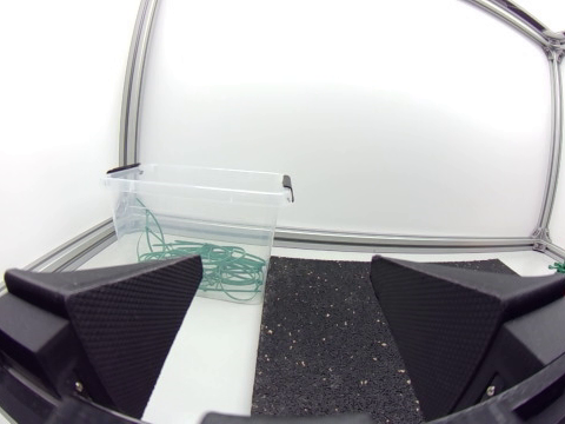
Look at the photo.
The bin located at 203,218 vs the point at 150,24: is the first one farther from the camera? nope
The point at 194,363 vs the point at 369,146: is the first one farther from the camera? nope
Let me know the depth of the point at 358,250. (in millimeters) 615 millimetres
what depth is the point at 466,256 at
(in millimeters) 602 millimetres
In this picture, how far from the camera is the point at 346,258 (millimeters)? 583 millimetres
How far is the point at 150,24 to the point at 346,258 (millimeters)? 751 millimetres
Give me the direct distance from the bin located at 203,218 to the point at 194,363. (in millimeters) 182 millimetres
If I'm looking through this camera, how far away is the point at 201,65 (millimeters)? 543 millimetres
